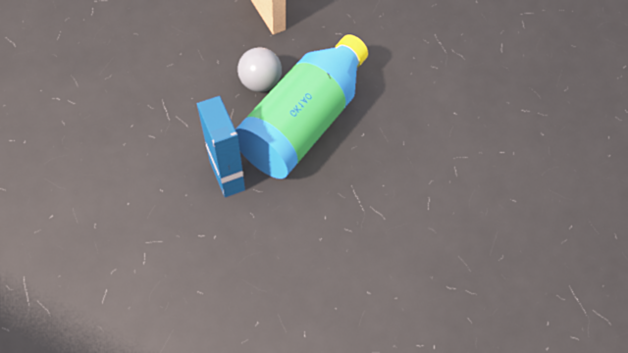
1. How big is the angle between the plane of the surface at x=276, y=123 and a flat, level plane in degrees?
About 8 deg.
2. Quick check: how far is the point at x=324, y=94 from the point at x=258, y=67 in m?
About 0.076 m.
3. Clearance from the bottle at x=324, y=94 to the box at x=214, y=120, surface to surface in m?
About 0.006 m.
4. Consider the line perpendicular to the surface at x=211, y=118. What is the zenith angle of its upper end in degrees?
About 0 deg.
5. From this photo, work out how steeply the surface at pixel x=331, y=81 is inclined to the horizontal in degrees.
About 30 deg.
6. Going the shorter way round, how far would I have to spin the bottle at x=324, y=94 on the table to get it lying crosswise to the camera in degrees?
About 54 deg.
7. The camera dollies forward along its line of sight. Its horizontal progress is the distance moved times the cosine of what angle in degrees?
About 61 deg.
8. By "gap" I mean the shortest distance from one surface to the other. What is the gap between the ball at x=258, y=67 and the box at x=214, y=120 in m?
About 0.068 m.
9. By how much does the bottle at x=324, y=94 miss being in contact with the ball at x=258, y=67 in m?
About 0.011 m.
